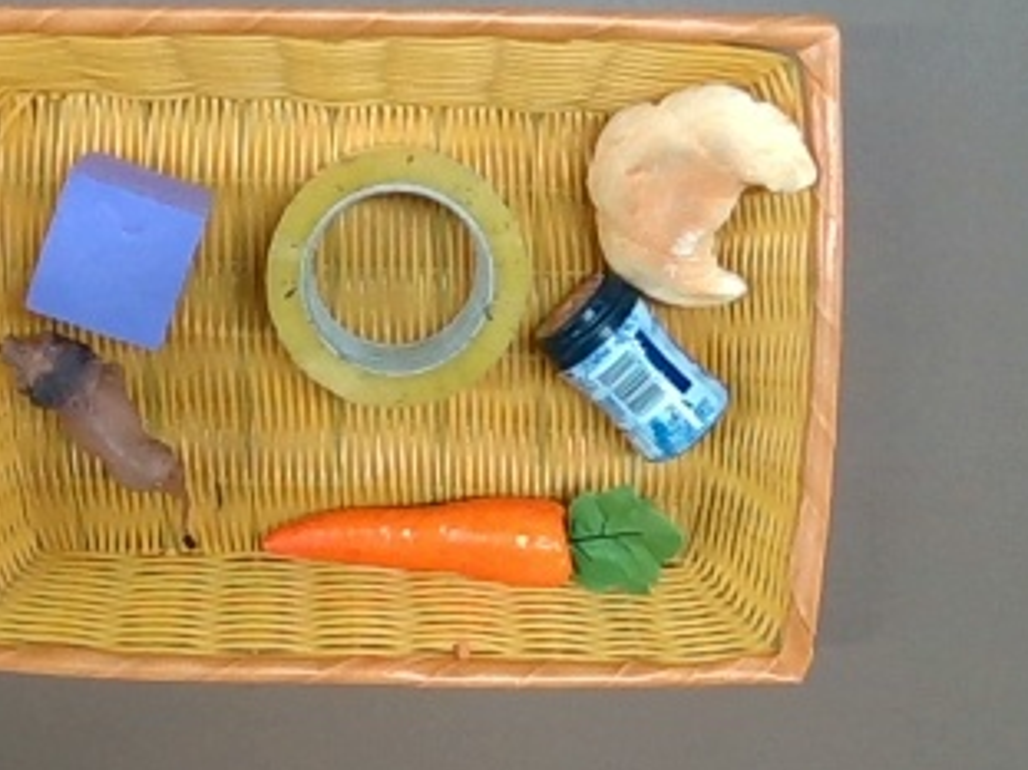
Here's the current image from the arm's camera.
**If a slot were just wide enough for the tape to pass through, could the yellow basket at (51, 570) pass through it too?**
no

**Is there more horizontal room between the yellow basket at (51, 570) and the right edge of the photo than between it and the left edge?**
yes

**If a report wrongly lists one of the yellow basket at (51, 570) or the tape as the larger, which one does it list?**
the tape

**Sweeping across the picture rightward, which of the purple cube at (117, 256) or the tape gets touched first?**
the purple cube

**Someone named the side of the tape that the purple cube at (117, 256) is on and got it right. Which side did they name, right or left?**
left

